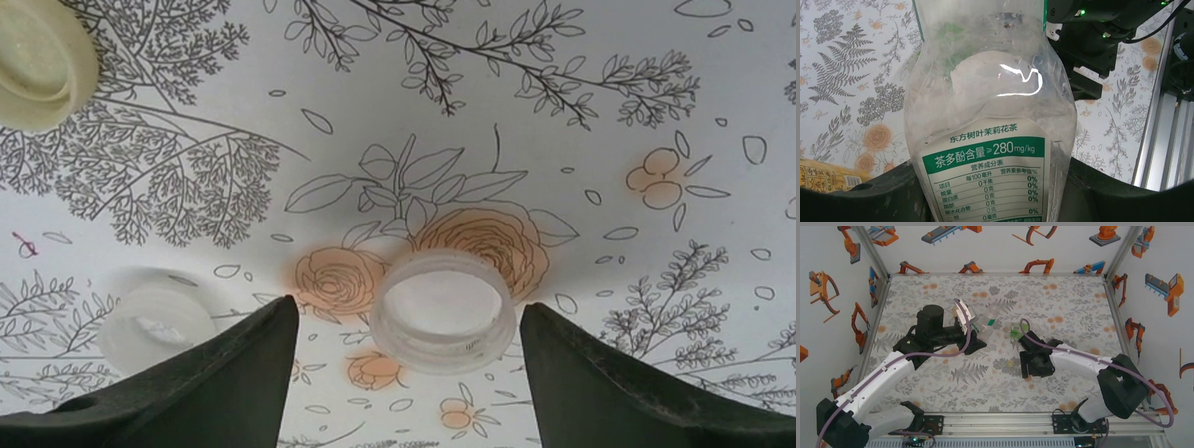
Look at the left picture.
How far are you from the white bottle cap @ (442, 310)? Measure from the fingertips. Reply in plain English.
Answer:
The white bottle cap @ (442, 310) sits 0.6 inches from the gripper's fingertips.
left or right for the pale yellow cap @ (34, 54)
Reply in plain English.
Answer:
Aligning the TCP with the pale yellow cap @ (34, 54) requires a shift to the left.
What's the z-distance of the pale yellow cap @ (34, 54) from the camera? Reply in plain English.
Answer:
Seen from the camera, the pale yellow cap @ (34, 54) lies at a depth of 4.7 inches.
